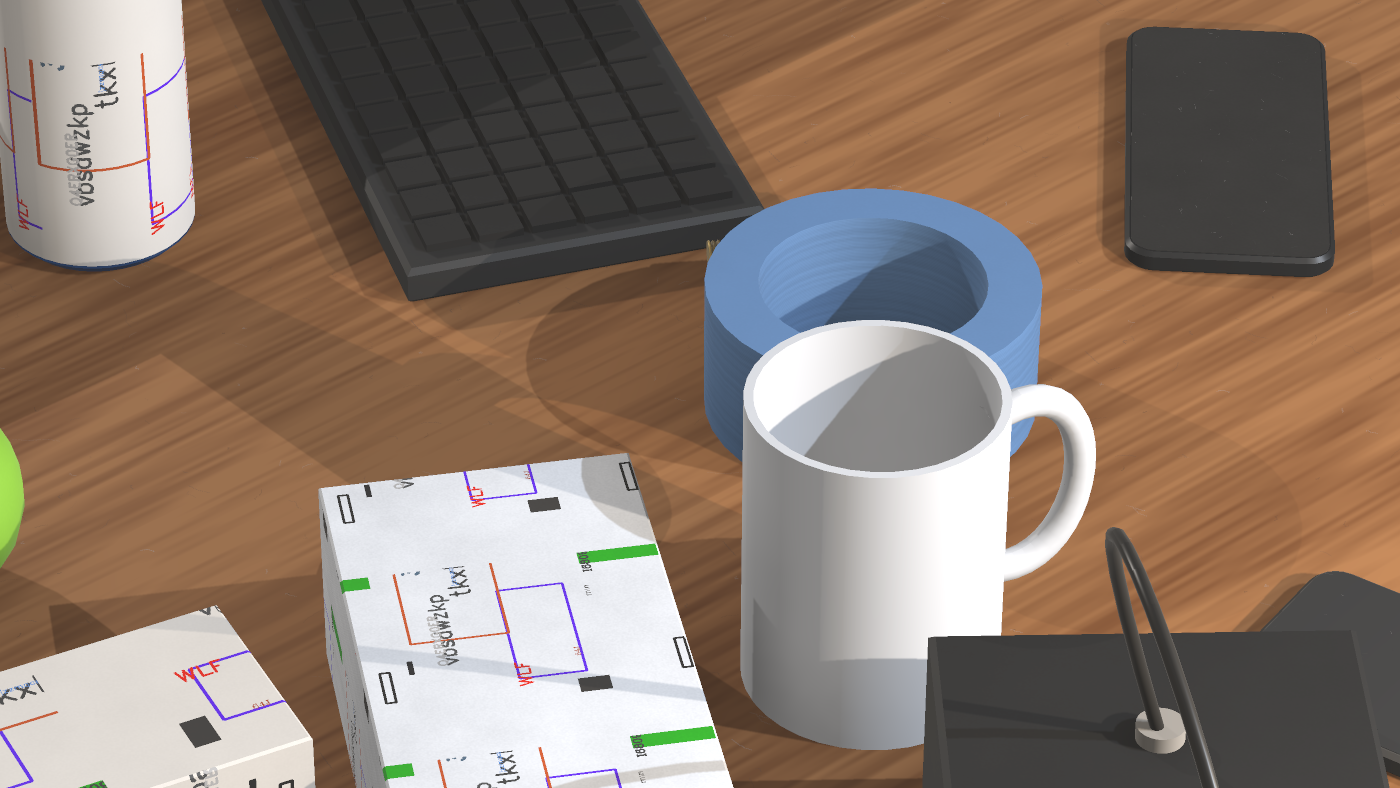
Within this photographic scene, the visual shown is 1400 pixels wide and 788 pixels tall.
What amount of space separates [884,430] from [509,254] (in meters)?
0.217

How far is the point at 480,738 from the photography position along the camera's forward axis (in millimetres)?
1454

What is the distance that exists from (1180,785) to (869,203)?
1.140 feet

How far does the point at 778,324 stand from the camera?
5.424 ft

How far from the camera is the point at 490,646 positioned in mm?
1488

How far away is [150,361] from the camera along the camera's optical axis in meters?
1.718

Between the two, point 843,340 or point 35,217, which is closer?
point 843,340

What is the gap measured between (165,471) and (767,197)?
258 mm

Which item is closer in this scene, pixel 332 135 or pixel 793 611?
pixel 793 611

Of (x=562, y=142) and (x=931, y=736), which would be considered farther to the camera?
(x=562, y=142)

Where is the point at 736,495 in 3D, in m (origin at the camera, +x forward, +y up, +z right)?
(1.658, -0.033, 0.012)

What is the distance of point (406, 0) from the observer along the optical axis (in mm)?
1880

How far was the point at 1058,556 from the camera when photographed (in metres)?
1.632

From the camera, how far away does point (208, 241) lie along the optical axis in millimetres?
1776

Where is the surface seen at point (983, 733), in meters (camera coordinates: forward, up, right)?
(1.438, -0.096, 0.080)

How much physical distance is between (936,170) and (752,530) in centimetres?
31.2

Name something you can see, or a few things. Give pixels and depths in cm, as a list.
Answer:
- mug (882, 537): 150.5 cm

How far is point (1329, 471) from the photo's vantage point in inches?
65.75
